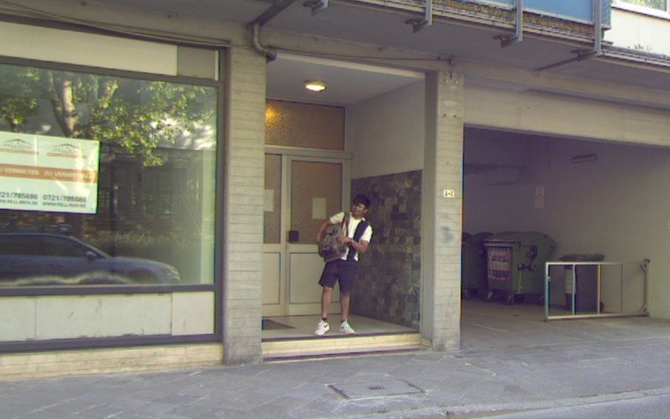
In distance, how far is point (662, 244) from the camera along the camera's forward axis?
12.6 metres

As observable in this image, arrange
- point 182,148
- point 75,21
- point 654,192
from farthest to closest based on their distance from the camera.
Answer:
point 654,192 > point 182,148 > point 75,21

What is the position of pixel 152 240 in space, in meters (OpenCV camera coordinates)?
(-2.68, 0.46, 11.79)

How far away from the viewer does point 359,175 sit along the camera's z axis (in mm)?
11331

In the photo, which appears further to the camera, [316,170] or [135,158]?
[135,158]

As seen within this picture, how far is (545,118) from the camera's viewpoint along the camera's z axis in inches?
423

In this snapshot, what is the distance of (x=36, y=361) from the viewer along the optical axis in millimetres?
7727

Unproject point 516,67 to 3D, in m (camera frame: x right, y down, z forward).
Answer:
(2.40, -1.80, 9.88)

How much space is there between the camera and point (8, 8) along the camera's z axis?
7.73 meters

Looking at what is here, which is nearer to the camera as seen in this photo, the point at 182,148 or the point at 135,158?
the point at 182,148

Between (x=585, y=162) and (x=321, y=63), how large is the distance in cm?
727

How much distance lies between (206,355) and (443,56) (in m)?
4.43

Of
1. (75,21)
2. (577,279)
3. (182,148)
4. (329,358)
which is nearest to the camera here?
(75,21)

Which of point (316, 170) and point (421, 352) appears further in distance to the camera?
point (316, 170)

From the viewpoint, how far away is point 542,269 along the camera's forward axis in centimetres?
1515

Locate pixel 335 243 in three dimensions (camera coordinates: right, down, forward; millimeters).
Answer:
(28, 387, 9137)

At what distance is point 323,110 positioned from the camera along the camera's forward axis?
39.0ft

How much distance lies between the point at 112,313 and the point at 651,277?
9166mm

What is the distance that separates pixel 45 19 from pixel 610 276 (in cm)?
1035

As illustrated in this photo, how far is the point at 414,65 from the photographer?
31.3 ft

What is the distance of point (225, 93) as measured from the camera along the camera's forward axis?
8.41 metres

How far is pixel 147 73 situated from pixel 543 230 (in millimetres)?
9665

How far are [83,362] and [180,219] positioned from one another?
2.26 m
